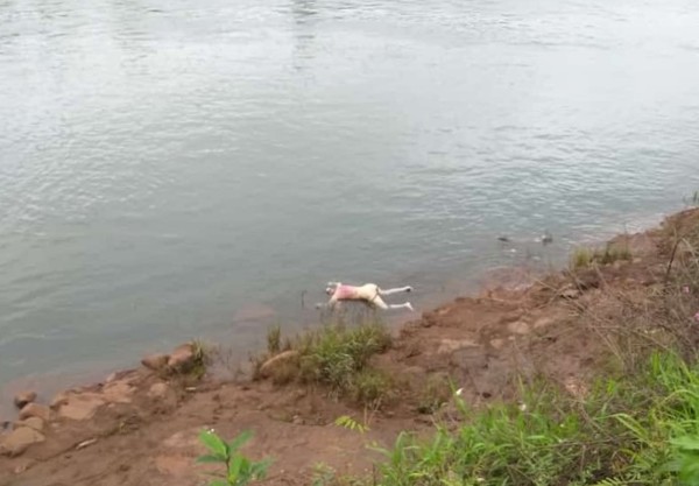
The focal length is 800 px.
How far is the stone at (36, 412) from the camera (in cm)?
587.1
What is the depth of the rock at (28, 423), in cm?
566.4
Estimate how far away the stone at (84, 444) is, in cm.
540.2
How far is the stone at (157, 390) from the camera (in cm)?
605.5
